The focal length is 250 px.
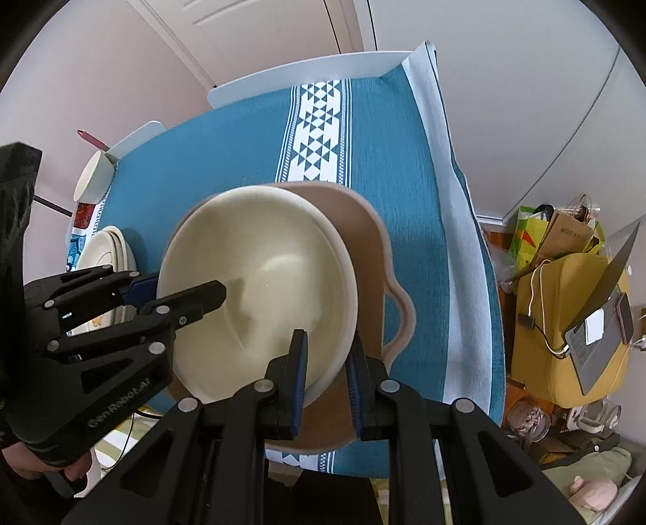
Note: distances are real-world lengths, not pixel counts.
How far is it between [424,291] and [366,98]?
0.219 metres

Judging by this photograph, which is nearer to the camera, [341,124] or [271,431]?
[271,431]

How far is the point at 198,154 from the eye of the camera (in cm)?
27.8

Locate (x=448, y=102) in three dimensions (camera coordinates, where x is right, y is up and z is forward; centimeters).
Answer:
(28.2, 38.3, 38.9)

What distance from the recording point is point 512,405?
712mm

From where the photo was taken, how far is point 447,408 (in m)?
0.066

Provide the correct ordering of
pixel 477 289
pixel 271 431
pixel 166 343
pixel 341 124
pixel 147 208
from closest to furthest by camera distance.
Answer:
pixel 271 431
pixel 166 343
pixel 477 289
pixel 341 124
pixel 147 208

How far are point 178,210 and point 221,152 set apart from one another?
0.298ft

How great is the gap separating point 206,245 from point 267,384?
0.096 meters

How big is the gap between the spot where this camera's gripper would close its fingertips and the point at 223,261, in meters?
0.077

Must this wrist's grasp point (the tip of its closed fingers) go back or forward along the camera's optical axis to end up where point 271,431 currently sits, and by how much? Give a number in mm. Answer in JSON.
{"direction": "back", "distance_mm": 67}

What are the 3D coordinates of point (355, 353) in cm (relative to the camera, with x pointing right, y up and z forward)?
(1.4, -3.0, 9.3)

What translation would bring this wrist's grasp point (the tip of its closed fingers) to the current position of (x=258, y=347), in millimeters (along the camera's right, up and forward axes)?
(-40, -8, 18)

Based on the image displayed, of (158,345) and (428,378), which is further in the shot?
(428,378)

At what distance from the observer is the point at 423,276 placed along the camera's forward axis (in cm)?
17.3

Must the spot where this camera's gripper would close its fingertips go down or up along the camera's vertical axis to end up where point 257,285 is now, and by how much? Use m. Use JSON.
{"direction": "up", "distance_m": 0.031}

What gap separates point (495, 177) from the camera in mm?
591

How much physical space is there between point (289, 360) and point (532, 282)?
875mm

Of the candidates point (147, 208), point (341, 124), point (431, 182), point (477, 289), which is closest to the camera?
point (477, 289)

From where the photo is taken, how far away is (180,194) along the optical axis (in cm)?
26.9

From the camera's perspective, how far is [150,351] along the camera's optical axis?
0.240ft

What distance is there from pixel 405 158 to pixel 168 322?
0.217m

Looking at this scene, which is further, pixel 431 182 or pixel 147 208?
pixel 147 208

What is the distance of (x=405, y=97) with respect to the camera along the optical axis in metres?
0.203

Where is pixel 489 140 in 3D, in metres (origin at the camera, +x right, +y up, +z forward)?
(0.437, 0.351, 0.454)

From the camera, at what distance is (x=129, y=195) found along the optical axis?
12.31 inches

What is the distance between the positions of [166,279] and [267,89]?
0.946 feet
